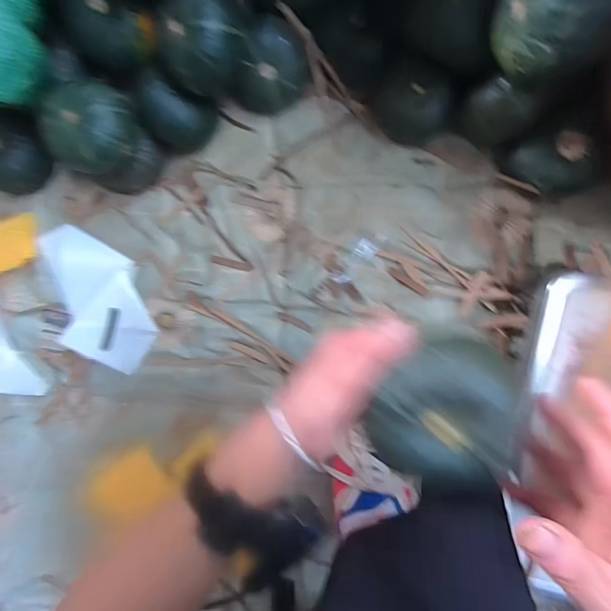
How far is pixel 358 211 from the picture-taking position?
0.473 meters

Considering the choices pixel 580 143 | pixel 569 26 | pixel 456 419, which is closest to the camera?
pixel 456 419

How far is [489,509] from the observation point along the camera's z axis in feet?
0.870

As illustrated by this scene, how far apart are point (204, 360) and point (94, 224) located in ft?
0.800

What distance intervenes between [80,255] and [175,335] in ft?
0.566

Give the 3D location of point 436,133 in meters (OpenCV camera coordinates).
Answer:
(0.161, -0.211, 0.452)

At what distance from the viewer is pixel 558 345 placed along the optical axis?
0.379 meters

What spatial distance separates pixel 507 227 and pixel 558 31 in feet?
0.693

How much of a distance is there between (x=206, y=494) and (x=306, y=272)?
0.295 metres

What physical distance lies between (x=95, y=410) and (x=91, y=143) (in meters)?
0.370

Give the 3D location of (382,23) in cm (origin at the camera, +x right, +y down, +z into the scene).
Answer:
(8.5, -30.8, 40.3)

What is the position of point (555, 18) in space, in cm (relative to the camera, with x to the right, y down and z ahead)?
(18.7, -21.5, 27.6)

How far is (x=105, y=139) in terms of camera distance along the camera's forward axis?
40.4 cm

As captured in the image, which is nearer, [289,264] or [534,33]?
[534,33]

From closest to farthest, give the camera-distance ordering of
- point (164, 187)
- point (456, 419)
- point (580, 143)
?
point (456, 419)
point (580, 143)
point (164, 187)

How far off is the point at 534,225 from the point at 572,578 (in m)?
0.386

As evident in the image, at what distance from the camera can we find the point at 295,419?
251 mm

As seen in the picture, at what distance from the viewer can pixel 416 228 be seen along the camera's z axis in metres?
0.466

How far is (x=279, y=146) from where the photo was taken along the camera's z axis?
1.587ft

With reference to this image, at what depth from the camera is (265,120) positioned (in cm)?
48.2

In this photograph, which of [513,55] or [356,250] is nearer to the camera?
[513,55]

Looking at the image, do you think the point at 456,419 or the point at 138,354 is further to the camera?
the point at 138,354

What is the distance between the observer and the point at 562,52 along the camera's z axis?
0.952 ft
